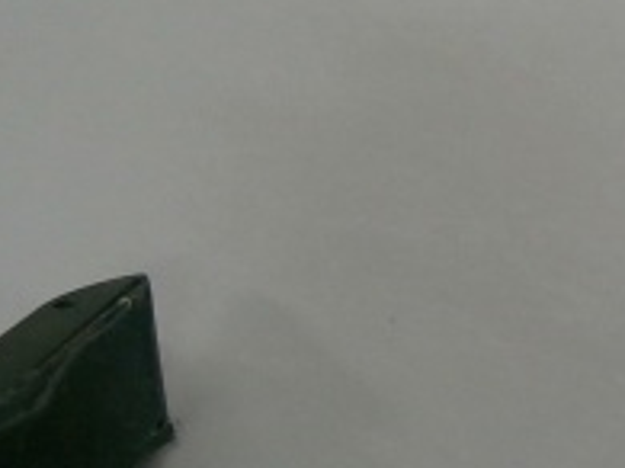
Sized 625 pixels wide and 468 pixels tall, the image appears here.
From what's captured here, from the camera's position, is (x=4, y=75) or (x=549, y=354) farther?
(x=4, y=75)

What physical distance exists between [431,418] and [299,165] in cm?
4.7

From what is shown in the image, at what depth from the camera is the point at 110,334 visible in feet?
0.258

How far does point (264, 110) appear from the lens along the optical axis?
12.4cm

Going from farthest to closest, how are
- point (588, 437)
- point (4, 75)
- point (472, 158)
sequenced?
1. point (4, 75)
2. point (472, 158)
3. point (588, 437)

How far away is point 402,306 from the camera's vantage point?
0.339ft

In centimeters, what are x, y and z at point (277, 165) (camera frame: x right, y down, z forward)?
(-0.5, -1.1, 11.8)

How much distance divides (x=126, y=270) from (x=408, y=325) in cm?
4.4

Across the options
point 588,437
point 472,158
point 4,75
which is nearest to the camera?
point 588,437

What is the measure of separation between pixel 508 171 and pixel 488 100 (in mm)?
15

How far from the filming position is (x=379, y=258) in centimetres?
10.8

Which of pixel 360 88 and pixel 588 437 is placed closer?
pixel 588 437

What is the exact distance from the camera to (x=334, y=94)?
12.4 cm

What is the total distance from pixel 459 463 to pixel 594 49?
0.256 ft

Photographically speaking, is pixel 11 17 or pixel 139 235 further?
pixel 11 17

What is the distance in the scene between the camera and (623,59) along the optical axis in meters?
0.119

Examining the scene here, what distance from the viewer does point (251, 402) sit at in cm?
10.0

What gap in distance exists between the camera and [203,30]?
5.28 inches

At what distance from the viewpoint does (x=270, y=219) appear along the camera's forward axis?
0.114 m

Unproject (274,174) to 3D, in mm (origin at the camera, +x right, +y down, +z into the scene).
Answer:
(-6, -10, 117)

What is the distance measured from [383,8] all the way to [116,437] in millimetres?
90

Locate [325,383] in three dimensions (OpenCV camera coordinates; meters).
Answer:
(0.002, 0.021, 0.100)

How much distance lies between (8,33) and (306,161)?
63mm
